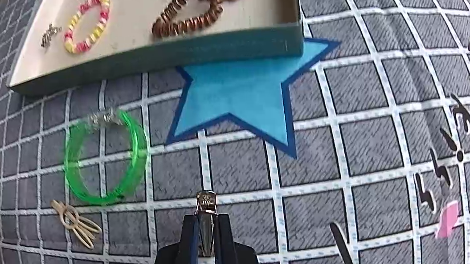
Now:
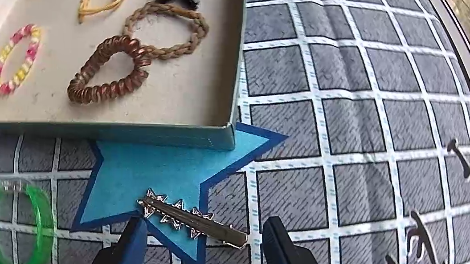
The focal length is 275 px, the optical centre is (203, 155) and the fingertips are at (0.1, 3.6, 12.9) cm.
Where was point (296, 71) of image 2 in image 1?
out of view
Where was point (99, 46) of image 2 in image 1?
out of view
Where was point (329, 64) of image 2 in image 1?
out of view
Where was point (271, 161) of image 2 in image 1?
[334, 60]
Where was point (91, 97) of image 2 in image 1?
[176, 31]
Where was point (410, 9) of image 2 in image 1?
out of view
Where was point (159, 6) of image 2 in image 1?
out of view
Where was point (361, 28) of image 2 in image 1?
out of view
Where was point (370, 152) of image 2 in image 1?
[407, 49]
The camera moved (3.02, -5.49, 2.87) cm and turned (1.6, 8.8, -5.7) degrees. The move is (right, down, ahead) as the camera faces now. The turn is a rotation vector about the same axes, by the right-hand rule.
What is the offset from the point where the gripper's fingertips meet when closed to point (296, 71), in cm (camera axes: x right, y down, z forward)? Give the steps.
Match in image 1: out of view, so can't triangulate
Depth ≈ 15.6 cm
Right of the camera ≈ 5.7 cm
Down from the camera ≈ -5.2 cm
From the fingertips = (right, down, depth) − fingertips = (5.7, -5.2, 15.6) − (0.1, 3.6, 12.9) = (5.6, -8.8, 2.7) cm
Between the fingers? no
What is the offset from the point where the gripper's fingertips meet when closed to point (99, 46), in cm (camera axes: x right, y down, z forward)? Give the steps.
Match in image 1: out of view, so can't triangulate
Depth ≈ 15.9 cm
Right of the camera ≈ -6.8 cm
Down from the camera ≈ -7.0 cm
From the fingertips = (right, down, depth) − fingertips = (-6.8, -7.0, 15.9) − (0.1, 3.6, 12.9) = (-6.9, -10.6, 3.0) cm
Between the fingers? no
